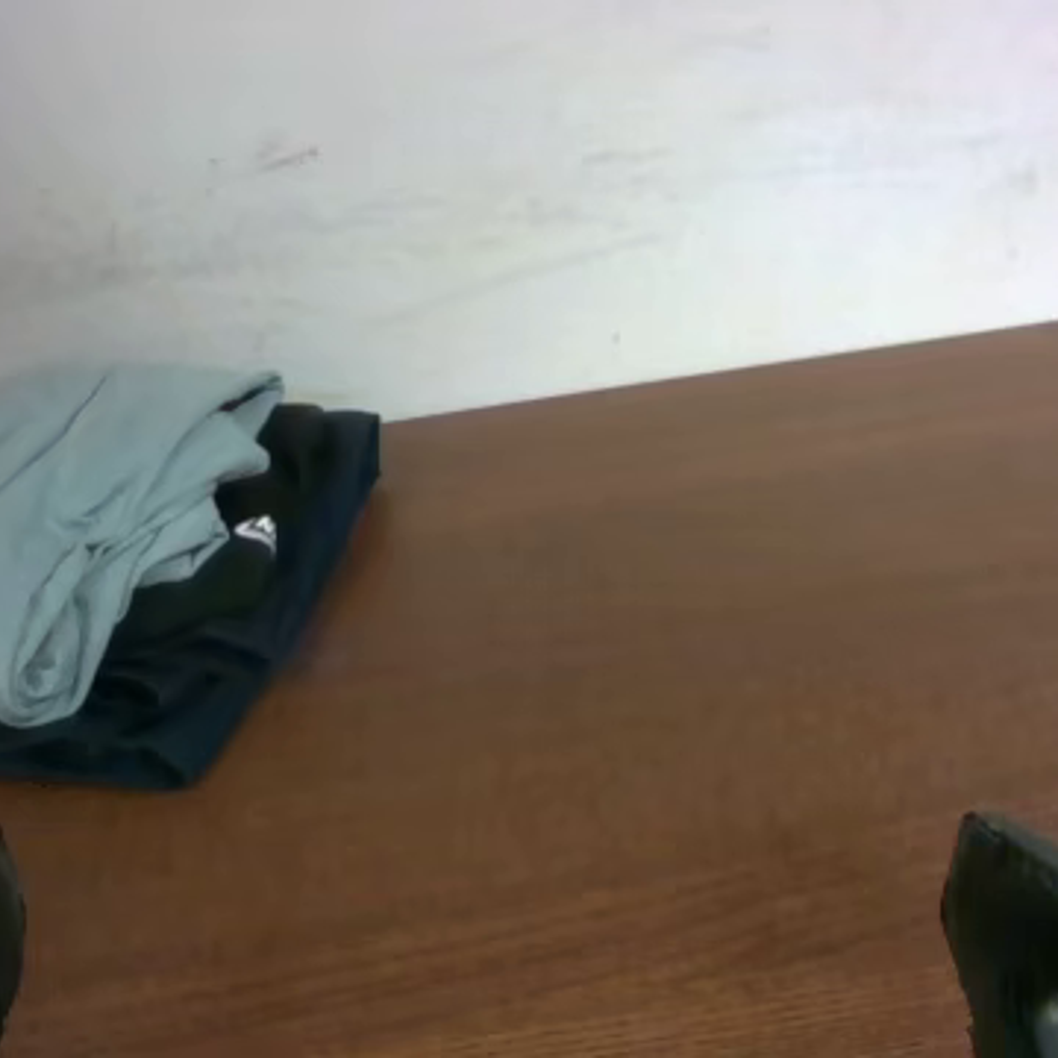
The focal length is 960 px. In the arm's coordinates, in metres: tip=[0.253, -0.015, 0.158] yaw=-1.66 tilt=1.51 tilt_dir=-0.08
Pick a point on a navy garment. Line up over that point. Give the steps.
Navy garment: pixel (210, 627)
Where the gripper would land: below the picture
Offset right in the picture ≈ -0.128 m
Offset up in the picture ≈ 0.247 m
Picture right, in the arm's axes = (cos(yaw), sin(yaw)) = (cos(-1.66), sin(-1.66)) = (-0.089, -0.996)
Picture up, in the arm's axes = (-sin(yaw), cos(yaw)) = (0.996, -0.089)
Move = offset right · picture right + offset up · picture up = -0.128 · (-0.089, -0.996) + 0.247 · (0.996, -0.089) = (0.257, 0.106) m
New position = tip + move = (0.253, -0.015) + (0.257, 0.106) = (0.510, 0.091) m
Length of the move = √(0.257² + 0.106²) = 0.278 m
Already lined up (within 0.02 m)? 0.278 ≥ 0.02, so no
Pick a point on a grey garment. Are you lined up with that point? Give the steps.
Grey garment: pixel (39, 512)
Where the gripper would land: below the picture
Offset right in the picture ≈ -0.196 m
Offset up in the picture ≈ 0.274 m
Picture right, in the arm's axes = (cos(yaw), sin(yaw)) = (cos(-1.66), sin(-1.66)) = (-0.089, -0.996)
Picture up, in the arm's axes = (-sin(yaw), cos(yaw)) = (0.996, -0.089)
Move = offset right · picture right + offset up · picture up = -0.196 · (-0.089, -0.996) + 0.274 · (0.996, -0.089) = (0.290, 0.171) m
New position = tip + move = (0.253, -0.015) + (0.290, 0.171) = (0.543, 0.156) m
Length of the move = √(0.290² + 0.171²) = 0.337 m
Lined up (within 0.02 m)? 0.337 ≥ 0.02, so no
